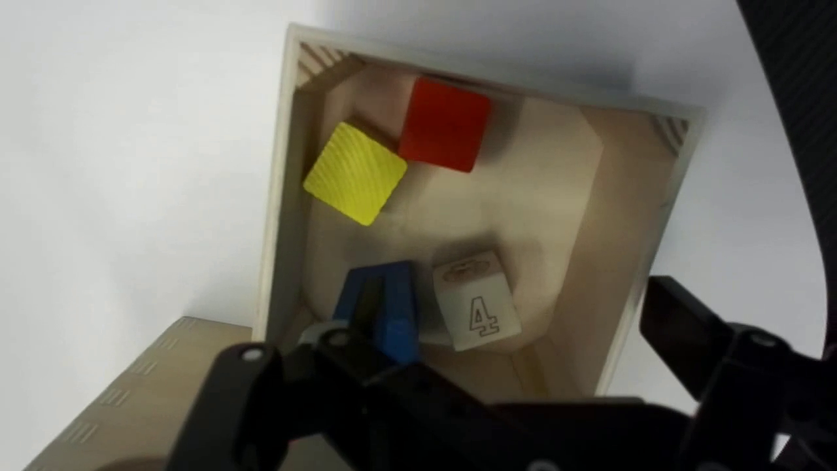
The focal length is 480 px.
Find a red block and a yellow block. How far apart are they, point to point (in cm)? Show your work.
Red block: at (448, 112), depth ≈ 17.6 cm
Yellow block: at (353, 178), depth ≈ 18.2 cm
Gap across the image ≈ 4.3 cm
Depth gap = 18.2 − 17.6 = 0.6 cm
Straight-line distance = √(gap across the image² + depth gap²) = √(4.3² + 0.6²) = 4.3 cm
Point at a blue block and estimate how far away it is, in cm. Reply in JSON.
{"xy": [396, 319], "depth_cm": 18.3}
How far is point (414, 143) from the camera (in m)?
0.180
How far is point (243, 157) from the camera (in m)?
0.211
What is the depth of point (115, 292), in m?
0.228
